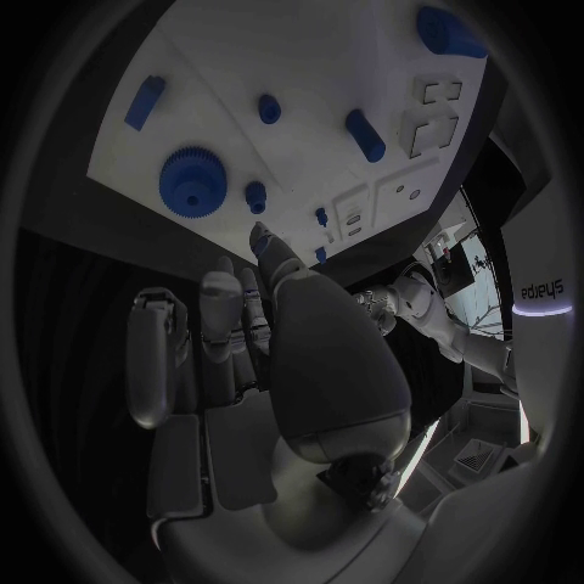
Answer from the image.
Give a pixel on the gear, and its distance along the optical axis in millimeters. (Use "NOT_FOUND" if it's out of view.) column 191, row 183, 104 millimeters
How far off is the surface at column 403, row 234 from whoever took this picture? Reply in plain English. The surface at column 403, row 234 sits about 372 millimeters away.
